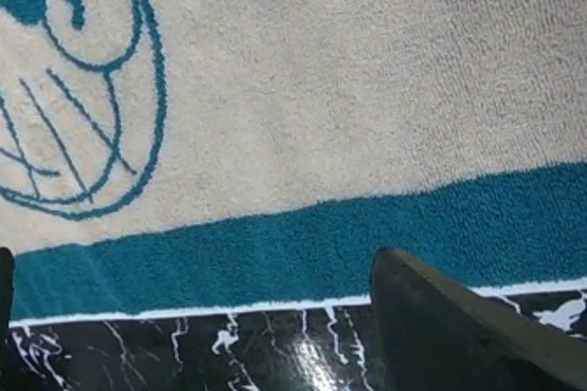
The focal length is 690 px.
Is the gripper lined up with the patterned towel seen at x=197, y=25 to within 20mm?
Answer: no
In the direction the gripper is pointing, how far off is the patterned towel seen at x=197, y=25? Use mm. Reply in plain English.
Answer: Still 139mm.
